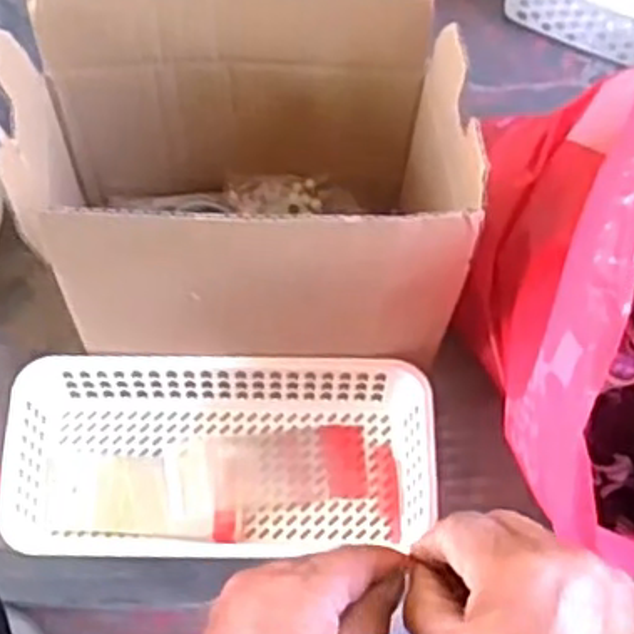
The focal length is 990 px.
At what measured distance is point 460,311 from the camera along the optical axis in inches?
26.46

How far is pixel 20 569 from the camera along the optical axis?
658 mm

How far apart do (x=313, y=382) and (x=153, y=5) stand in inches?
9.89

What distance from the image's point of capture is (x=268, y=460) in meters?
0.652

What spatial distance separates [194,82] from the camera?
62.2cm

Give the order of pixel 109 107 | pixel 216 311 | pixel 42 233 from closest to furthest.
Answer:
pixel 42 233
pixel 216 311
pixel 109 107

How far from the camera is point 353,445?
0.663m

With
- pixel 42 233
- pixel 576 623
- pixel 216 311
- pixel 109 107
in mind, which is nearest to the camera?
pixel 576 623

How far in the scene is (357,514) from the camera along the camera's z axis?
641mm

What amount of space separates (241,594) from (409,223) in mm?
206

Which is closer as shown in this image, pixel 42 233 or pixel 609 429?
pixel 42 233

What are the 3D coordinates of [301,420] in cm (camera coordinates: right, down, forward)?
(-1.1, 7.1, 66.7)

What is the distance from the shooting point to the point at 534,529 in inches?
14.22

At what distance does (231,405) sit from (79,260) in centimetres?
18.4

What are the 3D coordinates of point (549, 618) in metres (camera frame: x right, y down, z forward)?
(0.078, 0.102, 0.331)

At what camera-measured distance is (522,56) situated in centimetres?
83.4

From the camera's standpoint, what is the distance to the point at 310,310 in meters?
0.576

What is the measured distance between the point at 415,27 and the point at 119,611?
50.4 centimetres

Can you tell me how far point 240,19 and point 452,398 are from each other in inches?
11.02

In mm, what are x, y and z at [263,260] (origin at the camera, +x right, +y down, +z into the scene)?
(-28, -28, 514)

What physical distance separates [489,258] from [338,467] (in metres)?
0.169

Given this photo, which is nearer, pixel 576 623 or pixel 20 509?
pixel 576 623

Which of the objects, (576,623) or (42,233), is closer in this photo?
(576,623)
